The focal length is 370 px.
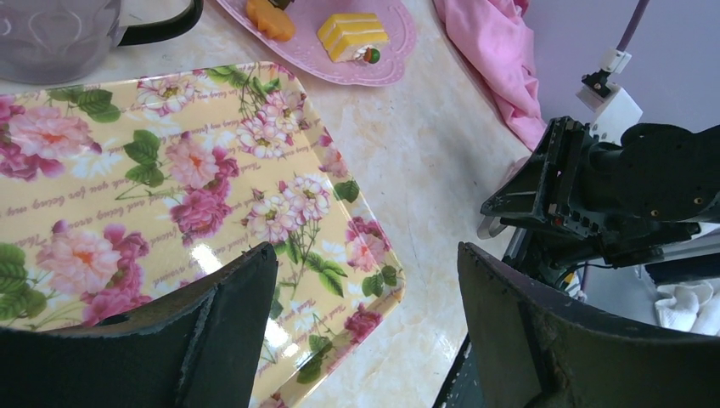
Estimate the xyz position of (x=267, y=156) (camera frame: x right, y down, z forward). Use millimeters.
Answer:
(-72, -34, 267)

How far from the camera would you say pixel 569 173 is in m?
0.32

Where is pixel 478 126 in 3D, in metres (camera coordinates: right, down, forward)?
(0.152, -0.105, 0.496)

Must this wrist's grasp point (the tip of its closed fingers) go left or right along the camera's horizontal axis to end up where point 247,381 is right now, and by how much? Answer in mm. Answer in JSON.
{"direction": "left", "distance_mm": 37}

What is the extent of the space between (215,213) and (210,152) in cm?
4.3

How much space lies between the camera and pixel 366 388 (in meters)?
0.26

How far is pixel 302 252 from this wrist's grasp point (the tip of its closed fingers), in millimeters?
122

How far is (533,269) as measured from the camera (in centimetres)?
44.6

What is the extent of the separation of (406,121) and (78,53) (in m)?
0.28

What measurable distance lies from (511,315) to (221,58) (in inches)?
10.65

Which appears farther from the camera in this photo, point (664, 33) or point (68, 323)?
point (664, 33)

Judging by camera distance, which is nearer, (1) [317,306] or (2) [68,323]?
(2) [68,323]

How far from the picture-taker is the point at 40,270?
0.554 ft

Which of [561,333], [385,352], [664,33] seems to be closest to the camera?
[561,333]

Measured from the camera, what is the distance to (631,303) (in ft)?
2.10

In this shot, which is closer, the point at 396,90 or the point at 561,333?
the point at 561,333

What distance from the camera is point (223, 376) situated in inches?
3.74

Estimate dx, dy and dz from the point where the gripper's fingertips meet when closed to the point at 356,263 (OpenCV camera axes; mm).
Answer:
(-8, 28, 140)

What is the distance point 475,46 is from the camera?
0.50 metres

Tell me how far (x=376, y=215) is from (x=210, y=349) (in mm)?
243

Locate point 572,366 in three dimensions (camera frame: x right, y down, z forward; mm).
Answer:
(37, 29, 66)

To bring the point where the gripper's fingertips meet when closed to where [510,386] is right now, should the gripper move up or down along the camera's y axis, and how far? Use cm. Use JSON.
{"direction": "down", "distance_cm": 2.8}

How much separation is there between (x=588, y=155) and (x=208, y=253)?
1.056 ft

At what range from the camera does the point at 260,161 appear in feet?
0.86

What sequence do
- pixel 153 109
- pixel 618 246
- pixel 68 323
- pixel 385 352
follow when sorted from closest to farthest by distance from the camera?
pixel 68 323 < pixel 153 109 < pixel 385 352 < pixel 618 246

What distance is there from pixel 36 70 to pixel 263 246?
0.16 m

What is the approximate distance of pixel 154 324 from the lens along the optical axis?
7.1 cm
